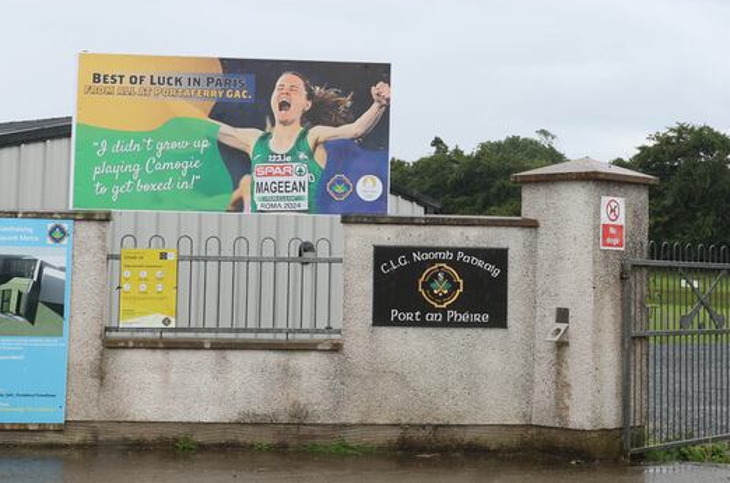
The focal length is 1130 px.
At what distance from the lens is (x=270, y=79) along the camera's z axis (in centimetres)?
1230

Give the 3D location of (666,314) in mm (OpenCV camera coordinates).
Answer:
(2563, 620, 9526)

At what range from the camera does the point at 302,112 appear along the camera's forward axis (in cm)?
1238

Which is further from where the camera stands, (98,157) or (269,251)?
(269,251)

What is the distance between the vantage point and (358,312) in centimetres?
964

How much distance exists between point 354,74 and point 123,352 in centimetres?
426

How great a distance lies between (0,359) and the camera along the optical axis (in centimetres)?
972

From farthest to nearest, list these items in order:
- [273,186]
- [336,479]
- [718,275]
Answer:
1. [273,186]
2. [718,275]
3. [336,479]

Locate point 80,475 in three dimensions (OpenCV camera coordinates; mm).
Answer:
(-2080, 1708, 8435)

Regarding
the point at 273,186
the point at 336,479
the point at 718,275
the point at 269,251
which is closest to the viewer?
the point at 336,479

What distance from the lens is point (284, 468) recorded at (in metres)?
8.82

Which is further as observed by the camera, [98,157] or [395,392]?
[98,157]

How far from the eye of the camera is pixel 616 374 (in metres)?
9.38

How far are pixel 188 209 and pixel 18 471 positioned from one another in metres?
4.27

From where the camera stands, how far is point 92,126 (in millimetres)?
12394

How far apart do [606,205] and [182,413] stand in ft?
13.0

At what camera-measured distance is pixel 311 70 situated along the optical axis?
12287 millimetres

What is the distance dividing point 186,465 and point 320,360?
143cm

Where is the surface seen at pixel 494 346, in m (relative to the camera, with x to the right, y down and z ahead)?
(1.10, 0.89, 9.62)

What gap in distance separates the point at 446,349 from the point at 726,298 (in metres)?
2.59

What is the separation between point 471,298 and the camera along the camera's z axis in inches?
380

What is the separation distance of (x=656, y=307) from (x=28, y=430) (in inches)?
213
